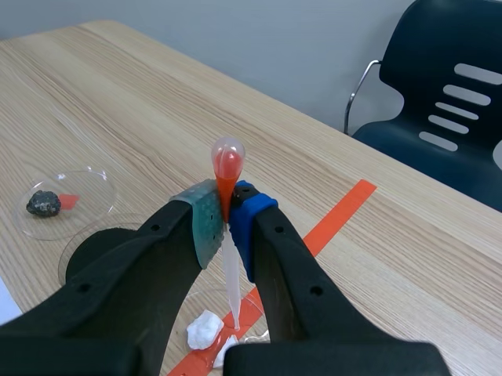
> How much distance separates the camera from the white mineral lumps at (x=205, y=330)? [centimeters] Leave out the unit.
21.8
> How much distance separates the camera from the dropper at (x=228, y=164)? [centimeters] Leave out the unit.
9.3
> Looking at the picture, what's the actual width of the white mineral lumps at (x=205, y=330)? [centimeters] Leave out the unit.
2.9
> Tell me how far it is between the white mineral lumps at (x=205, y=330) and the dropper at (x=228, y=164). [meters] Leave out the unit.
0.168
